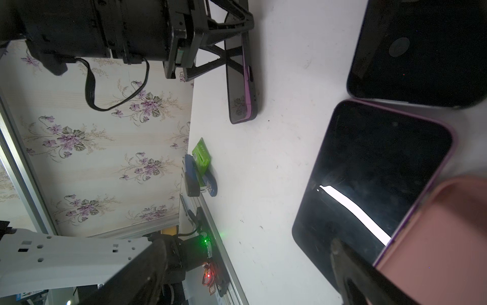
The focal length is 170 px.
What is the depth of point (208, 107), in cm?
39.5
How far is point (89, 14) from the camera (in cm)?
14.9
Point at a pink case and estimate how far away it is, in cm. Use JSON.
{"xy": [433, 263], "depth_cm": 10.4}
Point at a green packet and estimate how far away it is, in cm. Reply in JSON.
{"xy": [202, 157], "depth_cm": 41.0}
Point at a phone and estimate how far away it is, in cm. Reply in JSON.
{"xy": [386, 149], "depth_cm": 11.8}
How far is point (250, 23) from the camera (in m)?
0.216
